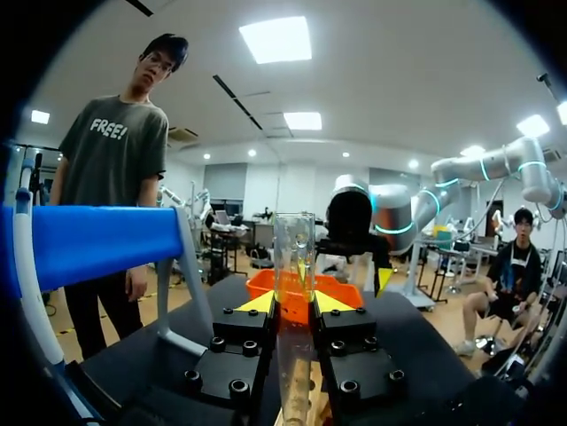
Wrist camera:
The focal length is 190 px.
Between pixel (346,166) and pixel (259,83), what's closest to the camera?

pixel (259,83)

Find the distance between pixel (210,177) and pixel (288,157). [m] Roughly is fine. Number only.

2.7

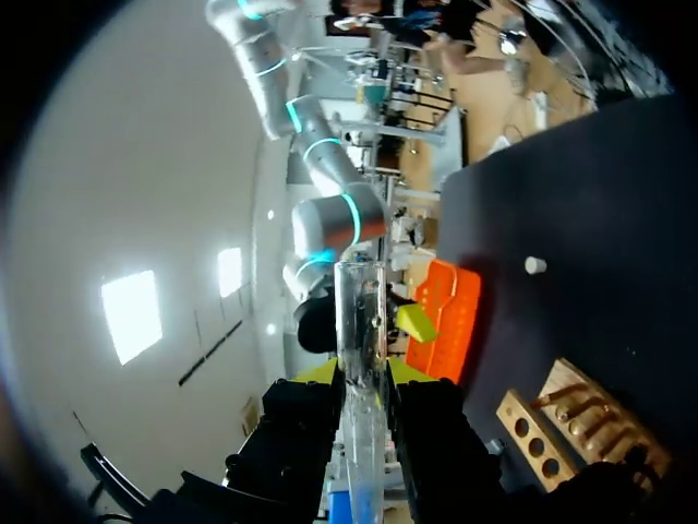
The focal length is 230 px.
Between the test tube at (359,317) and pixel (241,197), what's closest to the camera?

test tube at (359,317)

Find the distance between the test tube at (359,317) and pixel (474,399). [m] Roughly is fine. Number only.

0.4

